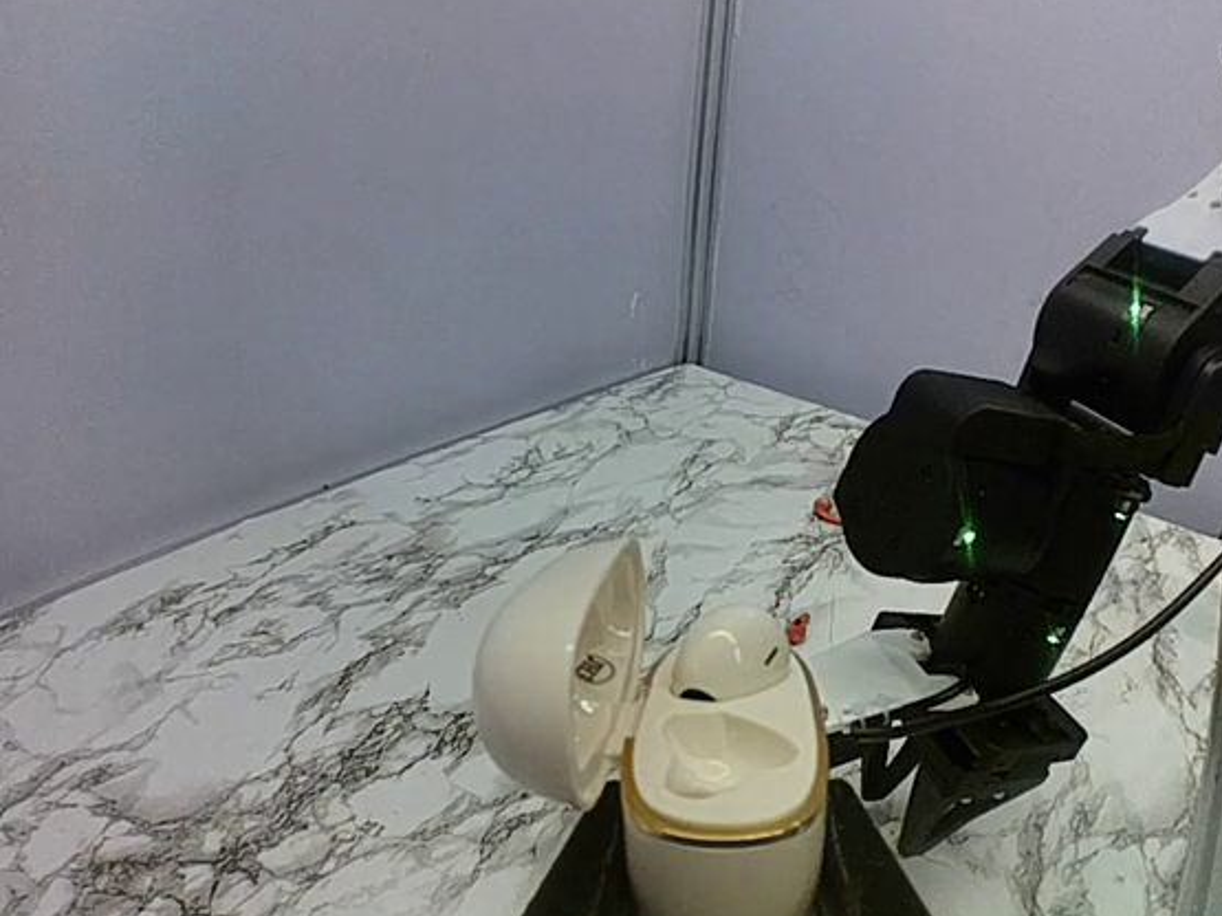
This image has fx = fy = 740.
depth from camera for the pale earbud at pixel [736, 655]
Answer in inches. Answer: That's 3.7 in.
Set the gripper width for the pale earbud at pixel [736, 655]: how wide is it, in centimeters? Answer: roughly 1.5 cm
